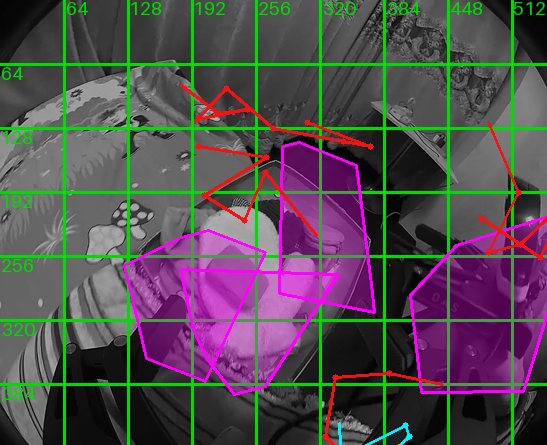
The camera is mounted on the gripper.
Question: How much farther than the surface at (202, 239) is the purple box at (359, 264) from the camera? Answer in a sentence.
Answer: I'd say 3.0 inches.

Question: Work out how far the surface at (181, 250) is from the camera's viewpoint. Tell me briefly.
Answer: Roughly 9.8 inches.

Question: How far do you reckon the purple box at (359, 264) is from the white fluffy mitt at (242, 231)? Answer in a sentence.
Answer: The distance is about 8.0 inches.

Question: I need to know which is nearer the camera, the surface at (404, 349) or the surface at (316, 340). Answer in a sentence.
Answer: It's the surface at (404, 349).

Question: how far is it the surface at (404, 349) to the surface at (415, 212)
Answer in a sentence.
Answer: My estimate is 64.3 inches.

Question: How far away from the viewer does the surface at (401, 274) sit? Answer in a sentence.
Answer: It's 49.2 inches away.

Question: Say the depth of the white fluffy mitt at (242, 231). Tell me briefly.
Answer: About 11.1 inches.

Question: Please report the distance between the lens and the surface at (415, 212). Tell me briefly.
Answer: 51.3 inches, roughly.

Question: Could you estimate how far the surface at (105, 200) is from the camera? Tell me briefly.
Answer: Estimated at 9.4 inches.

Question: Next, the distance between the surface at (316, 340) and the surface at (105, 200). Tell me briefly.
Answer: Somewhere around 14.0 inches.

